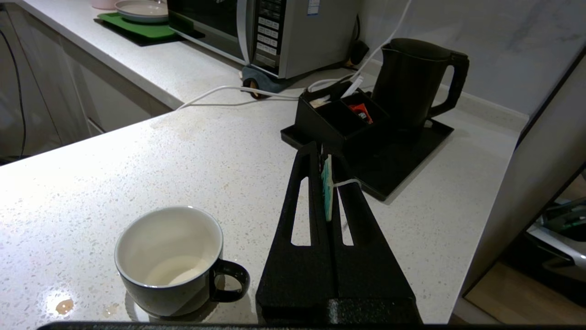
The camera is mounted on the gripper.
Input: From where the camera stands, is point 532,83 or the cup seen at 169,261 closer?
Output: the cup seen at 169,261
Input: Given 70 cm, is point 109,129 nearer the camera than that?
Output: no
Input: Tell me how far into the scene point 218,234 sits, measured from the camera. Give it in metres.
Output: 0.291 m
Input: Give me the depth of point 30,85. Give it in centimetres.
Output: 137.7 cm
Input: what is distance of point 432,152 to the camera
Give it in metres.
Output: 0.636 m
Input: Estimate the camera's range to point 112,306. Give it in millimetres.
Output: 316 mm
